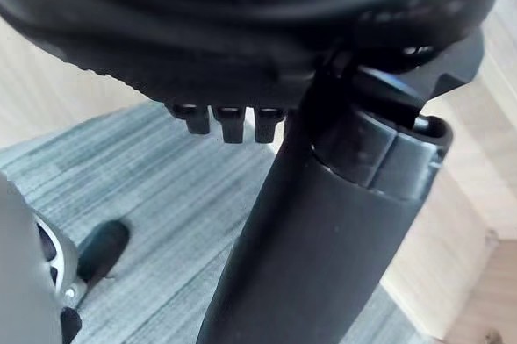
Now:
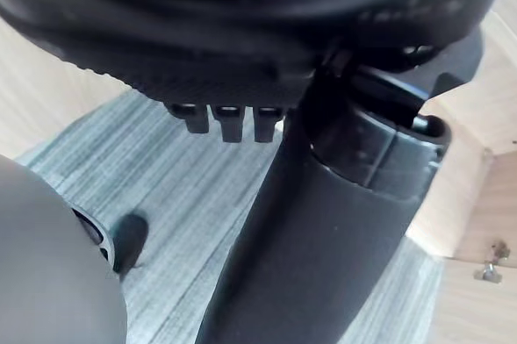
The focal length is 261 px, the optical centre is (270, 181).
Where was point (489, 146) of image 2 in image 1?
[494, 228]
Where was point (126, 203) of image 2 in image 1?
[116, 209]
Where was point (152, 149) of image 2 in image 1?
[156, 161]
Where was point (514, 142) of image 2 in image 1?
out of view
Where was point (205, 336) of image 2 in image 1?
on the gripper
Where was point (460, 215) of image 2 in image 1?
[456, 295]
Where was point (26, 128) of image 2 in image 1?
[38, 116]
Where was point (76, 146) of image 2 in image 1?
[83, 143]
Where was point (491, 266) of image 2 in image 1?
out of view
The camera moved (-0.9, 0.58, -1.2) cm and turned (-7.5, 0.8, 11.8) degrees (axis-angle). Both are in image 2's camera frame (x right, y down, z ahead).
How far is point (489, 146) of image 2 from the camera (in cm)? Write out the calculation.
Same point in image 1: (494, 228)
Lens distortion: small
With the camera's turn undone = (494, 228) rotated by (7.5, -0.8, -11.8) degrees = (488, 148)
Disparity in y = 148 − 146 = 2 px, too small to triangulate
Depth ≈ 75.5 cm
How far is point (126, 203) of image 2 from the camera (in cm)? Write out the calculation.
Same point in image 1: (116, 209)
Lens distortion: small
With the camera's turn undone = (116, 209) rotated by (7.5, -0.8, -11.8) degrees = (119, 206)
Disparity in x = 119 − 126 = -7 px, too small to triangulate
Depth ≈ 53.1 cm
